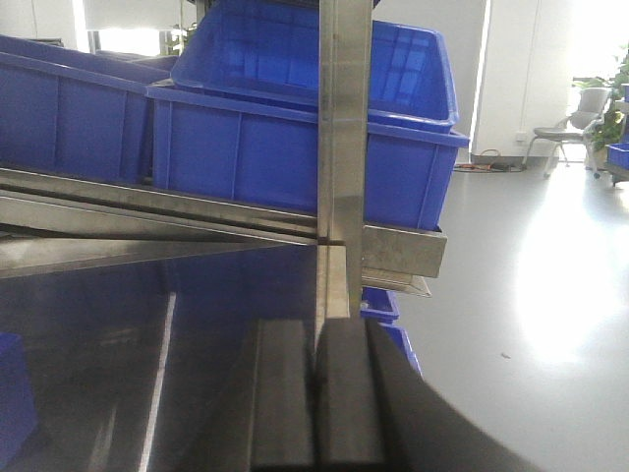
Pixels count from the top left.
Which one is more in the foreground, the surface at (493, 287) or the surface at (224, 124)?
the surface at (224, 124)
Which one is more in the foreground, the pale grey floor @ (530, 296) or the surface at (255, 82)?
the surface at (255, 82)
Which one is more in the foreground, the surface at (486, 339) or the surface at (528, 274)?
the surface at (486, 339)
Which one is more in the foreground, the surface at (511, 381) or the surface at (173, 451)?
the surface at (173, 451)
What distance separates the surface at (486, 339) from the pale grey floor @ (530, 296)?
0.46 metres
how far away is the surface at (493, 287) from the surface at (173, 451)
2.10 metres
